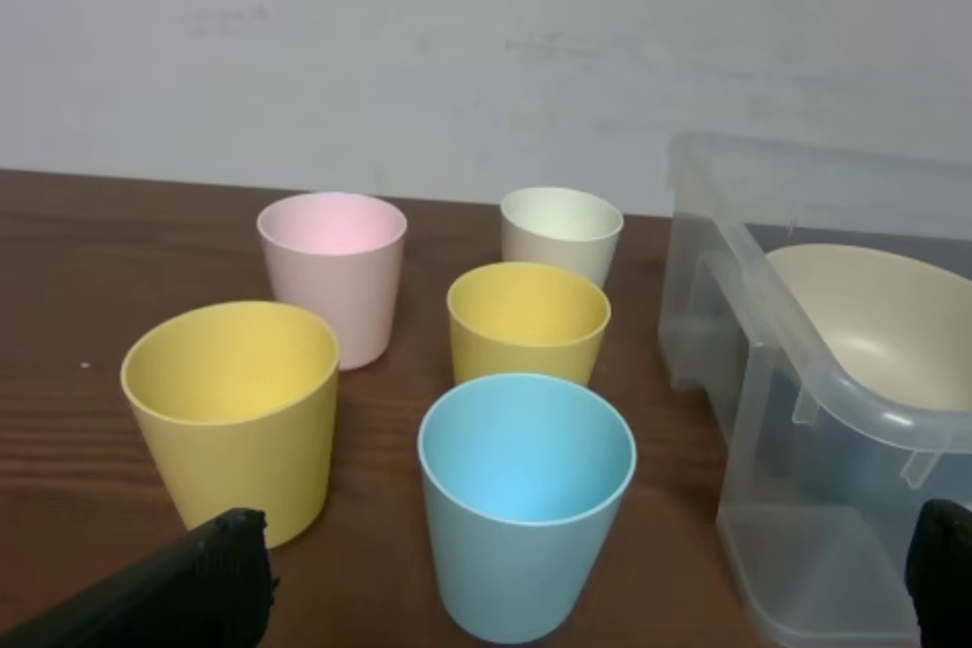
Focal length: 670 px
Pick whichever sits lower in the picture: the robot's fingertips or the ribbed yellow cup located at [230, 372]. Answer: the robot's fingertips
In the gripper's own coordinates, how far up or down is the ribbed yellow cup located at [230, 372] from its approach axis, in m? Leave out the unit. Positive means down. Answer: 0.084
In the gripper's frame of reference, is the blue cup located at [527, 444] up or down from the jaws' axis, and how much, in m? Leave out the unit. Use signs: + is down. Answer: 0.102
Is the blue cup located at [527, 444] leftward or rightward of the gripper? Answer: left
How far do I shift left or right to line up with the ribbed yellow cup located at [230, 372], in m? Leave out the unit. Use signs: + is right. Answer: -0.151
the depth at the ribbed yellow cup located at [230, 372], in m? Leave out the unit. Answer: 0.292
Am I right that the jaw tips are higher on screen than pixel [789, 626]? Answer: yes
